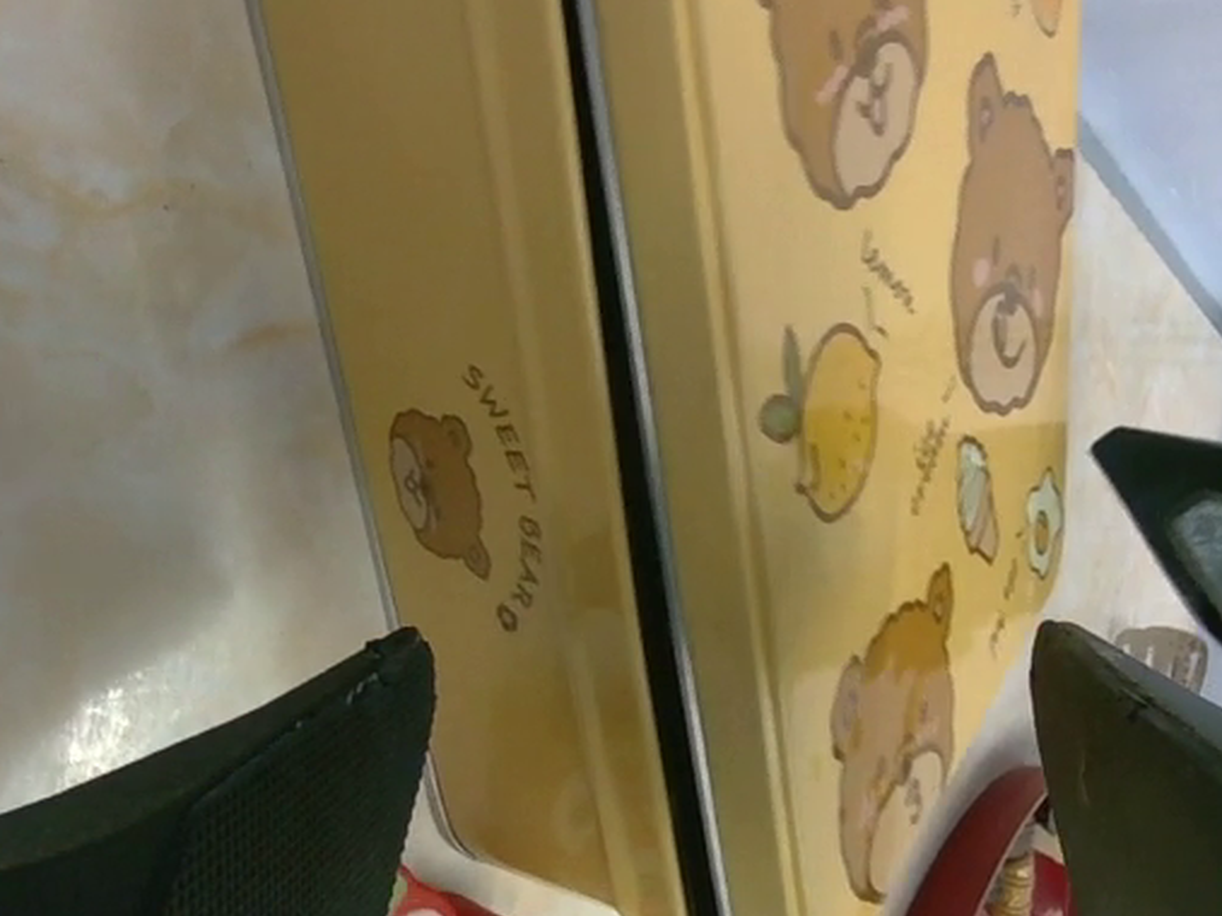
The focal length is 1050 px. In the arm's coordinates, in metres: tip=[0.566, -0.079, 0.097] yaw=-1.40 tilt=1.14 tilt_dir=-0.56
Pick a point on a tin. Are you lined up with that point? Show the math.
Tin: pixel (514, 420)
Spot straight below the gripper: (733, 651)
Offset right in the image: about -0.016 m
Offset up in the image: about 0.033 m
Image right, in the arm's axes = (cos(yaw), sin(yaw)) = (cos(-1.40), sin(-1.40)) = (0.170, -0.985)
Image up, in the arm's axes = (-sin(yaw), cos(yaw)) = (0.985, 0.170)
Move = offset right * image right + offset up * image up = -0.016 * (0.170, -0.985) + 0.033 * (0.985, 0.170) = (0.030, 0.021) m
Target = tip + move = (0.566, -0.079) + (0.030, 0.021) = (0.596, -0.058) m
Distance to move = sqrt(0.030^2 + 0.021^2) = 0.037 m
Lined up (within 0.02 m)? 0.037 >= 0.02, so no
